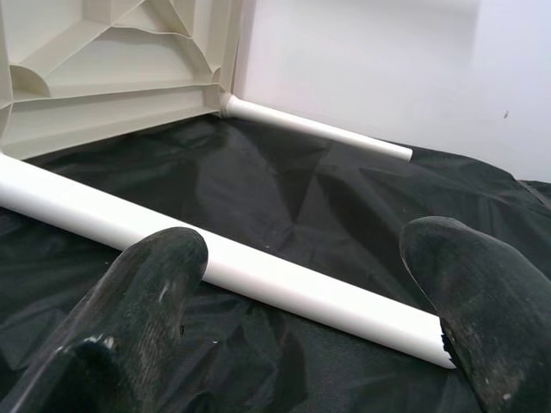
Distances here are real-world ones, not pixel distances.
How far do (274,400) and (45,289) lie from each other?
0.14 meters

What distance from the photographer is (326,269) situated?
258 mm

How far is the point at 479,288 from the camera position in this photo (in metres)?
0.07

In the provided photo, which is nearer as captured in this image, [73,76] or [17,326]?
[17,326]

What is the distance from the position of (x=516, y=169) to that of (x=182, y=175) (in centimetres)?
61.9

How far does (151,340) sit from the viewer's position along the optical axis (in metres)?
0.07

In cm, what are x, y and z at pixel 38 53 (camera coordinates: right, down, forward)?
(-20.4, -12.7, 30.1)

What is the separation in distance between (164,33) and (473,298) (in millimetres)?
491

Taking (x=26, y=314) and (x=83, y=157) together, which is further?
(x=83, y=157)

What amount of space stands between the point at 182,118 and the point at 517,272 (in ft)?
1.78

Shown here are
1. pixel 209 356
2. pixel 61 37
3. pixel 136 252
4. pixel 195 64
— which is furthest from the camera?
pixel 195 64

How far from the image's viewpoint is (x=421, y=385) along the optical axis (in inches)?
7.08

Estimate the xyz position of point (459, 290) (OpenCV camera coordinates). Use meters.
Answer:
(0.040, 0.019, 0.075)

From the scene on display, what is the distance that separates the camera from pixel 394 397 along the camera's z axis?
0.555ft

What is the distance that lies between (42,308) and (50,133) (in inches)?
8.39

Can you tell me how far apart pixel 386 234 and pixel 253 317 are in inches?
6.30

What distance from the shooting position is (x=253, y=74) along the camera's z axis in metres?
0.71

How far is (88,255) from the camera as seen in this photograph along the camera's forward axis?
8.90 inches

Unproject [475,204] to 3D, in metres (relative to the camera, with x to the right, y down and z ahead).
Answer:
(0.234, 0.004, 0.404)

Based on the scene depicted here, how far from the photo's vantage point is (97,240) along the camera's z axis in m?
0.24

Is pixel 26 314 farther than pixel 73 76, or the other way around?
pixel 73 76

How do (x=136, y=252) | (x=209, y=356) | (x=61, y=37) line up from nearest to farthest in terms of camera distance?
(x=136, y=252)
(x=209, y=356)
(x=61, y=37)

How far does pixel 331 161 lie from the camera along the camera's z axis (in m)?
0.45
